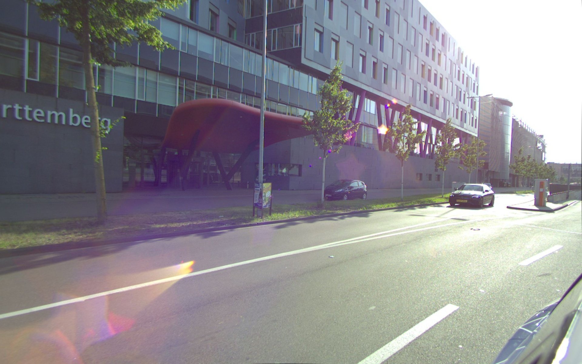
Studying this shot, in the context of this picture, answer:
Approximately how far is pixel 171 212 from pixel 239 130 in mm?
11919

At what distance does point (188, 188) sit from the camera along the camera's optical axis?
2271 cm

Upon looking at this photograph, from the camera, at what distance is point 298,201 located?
1788 cm

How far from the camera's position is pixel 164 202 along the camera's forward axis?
14.1 metres

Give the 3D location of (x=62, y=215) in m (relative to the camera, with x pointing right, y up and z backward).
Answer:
(-7.38, -1.17, -9.90)

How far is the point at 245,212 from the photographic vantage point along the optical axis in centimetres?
1154

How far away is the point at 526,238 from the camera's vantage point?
7839 mm

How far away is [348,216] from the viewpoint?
1176 cm

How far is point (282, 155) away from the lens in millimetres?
28012

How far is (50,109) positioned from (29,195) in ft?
14.5

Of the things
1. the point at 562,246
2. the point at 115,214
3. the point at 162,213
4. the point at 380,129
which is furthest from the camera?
the point at 380,129

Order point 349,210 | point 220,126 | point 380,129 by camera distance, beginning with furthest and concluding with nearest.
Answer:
point 380,129 > point 220,126 > point 349,210

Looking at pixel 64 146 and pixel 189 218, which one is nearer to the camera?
pixel 189 218

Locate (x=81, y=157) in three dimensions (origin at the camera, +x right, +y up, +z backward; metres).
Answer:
(-11.40, 1.13, -16.67)

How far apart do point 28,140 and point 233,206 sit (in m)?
11.3

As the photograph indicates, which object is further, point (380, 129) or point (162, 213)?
point (380, 129)

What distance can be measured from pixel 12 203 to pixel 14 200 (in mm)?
876

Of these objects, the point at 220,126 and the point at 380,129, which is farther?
the point at 380,129

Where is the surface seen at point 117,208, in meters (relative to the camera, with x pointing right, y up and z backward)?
(-6.65, -1.15, -11.80)

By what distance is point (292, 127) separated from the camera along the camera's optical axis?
73.5ft

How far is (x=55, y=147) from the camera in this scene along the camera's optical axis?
15868mm

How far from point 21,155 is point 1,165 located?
0.89m

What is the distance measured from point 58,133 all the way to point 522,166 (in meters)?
60.5
